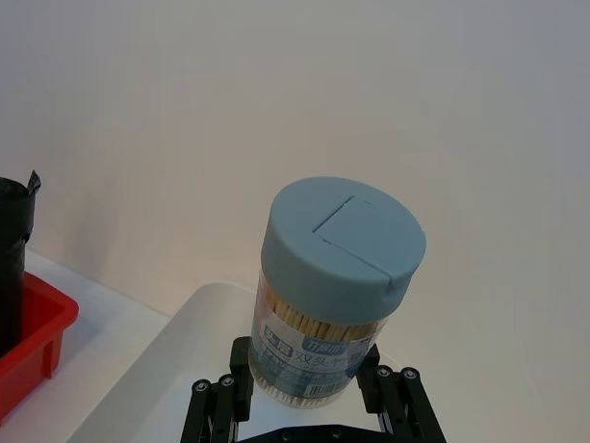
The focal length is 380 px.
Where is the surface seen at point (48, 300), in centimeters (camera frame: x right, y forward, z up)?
(-19.7, 29.9, -6.4)

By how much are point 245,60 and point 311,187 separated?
0.210 metres

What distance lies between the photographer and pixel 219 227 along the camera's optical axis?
358mm

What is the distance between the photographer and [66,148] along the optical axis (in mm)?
363

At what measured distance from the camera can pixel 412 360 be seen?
36.5 centimetres

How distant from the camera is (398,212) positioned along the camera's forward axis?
0.118 meters

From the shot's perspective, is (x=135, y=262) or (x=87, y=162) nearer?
(x=87, y=162)

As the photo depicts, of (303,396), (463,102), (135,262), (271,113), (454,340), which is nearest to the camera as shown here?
(303,396)

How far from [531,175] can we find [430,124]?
82 millimetres

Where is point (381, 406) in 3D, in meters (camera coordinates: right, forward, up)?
(0.030, 0.130, -0.064)

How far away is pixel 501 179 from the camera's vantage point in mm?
281

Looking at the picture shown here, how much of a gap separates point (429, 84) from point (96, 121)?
0.287 m

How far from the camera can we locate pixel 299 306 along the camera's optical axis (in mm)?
101

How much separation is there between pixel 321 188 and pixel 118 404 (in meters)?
0.211

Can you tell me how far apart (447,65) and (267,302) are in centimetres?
22.8

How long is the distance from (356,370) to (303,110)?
21.5cm

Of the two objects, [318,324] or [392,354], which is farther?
[392,354]

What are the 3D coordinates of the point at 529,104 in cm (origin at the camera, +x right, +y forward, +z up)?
(16.0, 25.8, 8.0)

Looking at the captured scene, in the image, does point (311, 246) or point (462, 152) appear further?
point (462, 152)

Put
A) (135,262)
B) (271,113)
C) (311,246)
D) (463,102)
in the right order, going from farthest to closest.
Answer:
(135,262), (271,113), (463,102), (311,246)

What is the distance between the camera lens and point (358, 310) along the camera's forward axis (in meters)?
0.098

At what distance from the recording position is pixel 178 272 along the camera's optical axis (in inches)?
15.39

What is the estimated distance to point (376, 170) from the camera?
30.1 centimetres
